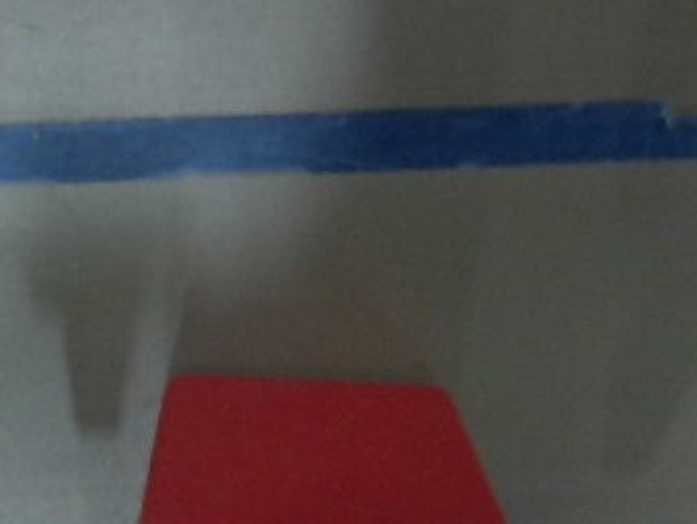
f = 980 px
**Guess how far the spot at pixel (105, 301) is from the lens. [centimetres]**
16.9 centimetres.

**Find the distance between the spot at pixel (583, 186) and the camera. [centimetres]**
16.8 centimetres.

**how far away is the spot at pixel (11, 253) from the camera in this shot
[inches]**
6.4 inches.

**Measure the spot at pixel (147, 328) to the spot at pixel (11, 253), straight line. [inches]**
1.1 inches.

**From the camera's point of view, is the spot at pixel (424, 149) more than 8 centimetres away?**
Yes.

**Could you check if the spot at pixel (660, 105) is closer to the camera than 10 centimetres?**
No.

